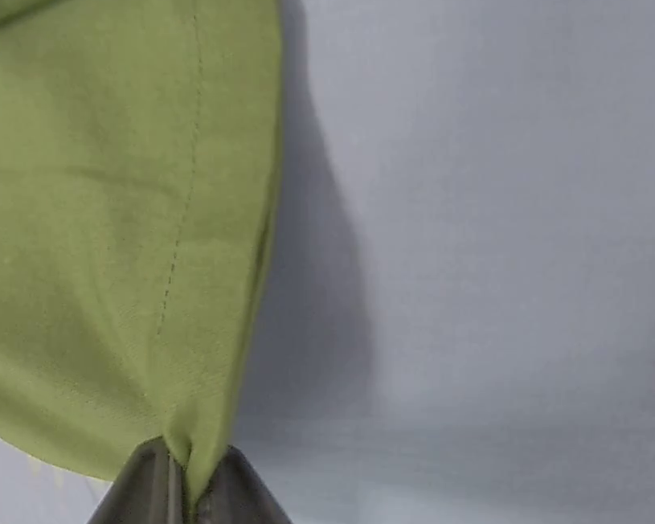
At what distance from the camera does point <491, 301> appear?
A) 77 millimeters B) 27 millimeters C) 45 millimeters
A)
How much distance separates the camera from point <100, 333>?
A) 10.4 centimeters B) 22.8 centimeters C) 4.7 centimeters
A)
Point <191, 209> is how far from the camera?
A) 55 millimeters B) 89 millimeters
B)
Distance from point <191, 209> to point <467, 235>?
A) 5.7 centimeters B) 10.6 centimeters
A)
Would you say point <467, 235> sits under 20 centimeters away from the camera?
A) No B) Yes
B)
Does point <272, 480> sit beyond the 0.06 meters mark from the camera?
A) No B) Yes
B)
